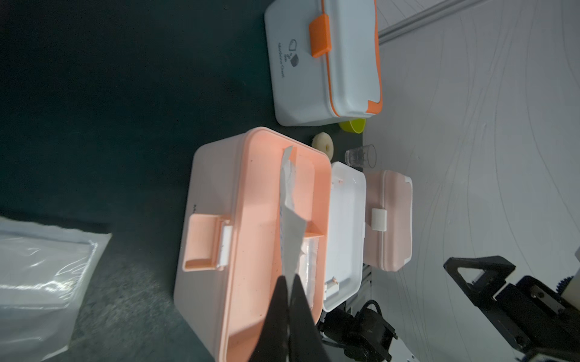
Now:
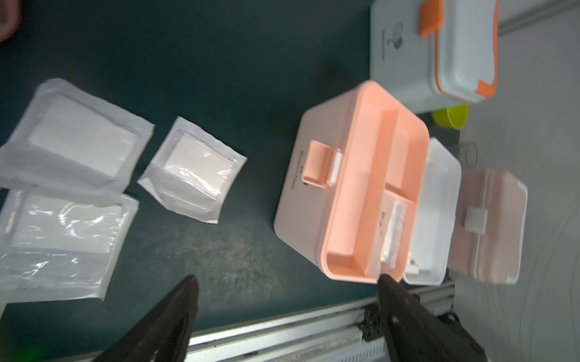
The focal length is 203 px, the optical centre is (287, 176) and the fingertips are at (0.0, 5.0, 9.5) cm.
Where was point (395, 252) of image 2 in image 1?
[312, 290]
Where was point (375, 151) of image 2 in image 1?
[277, 195]
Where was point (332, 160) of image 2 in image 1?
[221, 236]
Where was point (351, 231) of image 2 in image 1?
[262, 291]
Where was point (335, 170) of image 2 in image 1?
[225, 249]
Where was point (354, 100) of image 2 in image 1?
[241, 151]
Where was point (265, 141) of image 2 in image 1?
[143, 198]
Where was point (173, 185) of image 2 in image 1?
out of view
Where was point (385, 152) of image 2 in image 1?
[288, 195]
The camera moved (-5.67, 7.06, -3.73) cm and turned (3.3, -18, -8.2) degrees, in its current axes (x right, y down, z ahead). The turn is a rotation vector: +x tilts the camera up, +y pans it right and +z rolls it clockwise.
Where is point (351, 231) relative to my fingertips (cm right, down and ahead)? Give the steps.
Same point in image 1: (262, 291)
Lens distortion: small
With the camera's turn undone = (262, 291) rotated by (-3.3, 18, 8.2) degrees = (309, 306)
Shift in y = 306 - 231 = 75 px
Pixels from centre = 306 - 176 = 130 px
Depth = (focal length * move down - pixels from centre * move ahead) / shift = (203 * 7.06 - 130 * (-3.73)) / 75 = (1433.18 - (-484.9)) / 75 = 1918.08 / 75 = 25.6 cm
Right of the camera ~ 8.1 cm
Down from the camera ~ 6.5 cm
From the fingertips = (right, down, depth) - fingertips = (8.1, 6.5, 25.6) - (0.0, 5.0, 9.5) = (8.1, 1.5, 16.1) cm
Would the fingertips close on that exact spot? no
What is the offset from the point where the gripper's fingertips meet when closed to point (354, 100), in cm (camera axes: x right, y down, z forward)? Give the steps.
Same point in image 1: (241, 151)
Lens distortion: small
With the camera's turn undone = (241, 151) rotated by (-3.3, 18, 8.2) degrees = (309, 162)
Shift in y = 162 - 100 = 62 px
Pixels from centre = 162 - 176 = -14 px
Depth = (focal length * move down - pixels from centre * move ahead) / shift = (203 * 7.06 - (-14) * (-3.73)) / 62 = (1433.18 - 52.22) / 62 = 1380.96 / 62 = 22.3 cm
Right of the camera ~ 7.3 cm
Down from the camera ~ -7.8 cm
From the fingertips = (right, down, depth) - fingertips = (7.3, -7.8, 22.3) - (0.0, 5.0, 9.5) = (7.3, -12.8, 12.8) cm
Would the fingertips close on that exact spot? no
